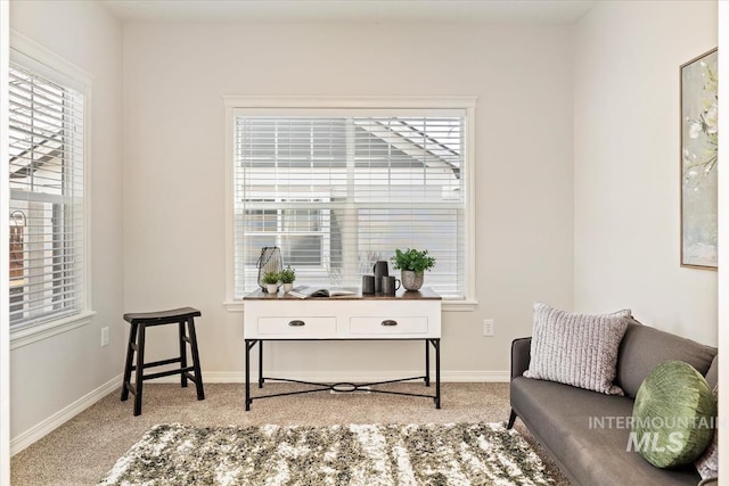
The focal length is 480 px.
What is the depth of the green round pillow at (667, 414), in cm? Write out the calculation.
Endpoints: (673, 360), (673, 468)
Physical span ≈ 34.1 cm
Apparent span = 468 − 360 = 108 px
Distance = focal length × physical span / apparent span = 480 × 34.1 / 108 = 151.6 cm
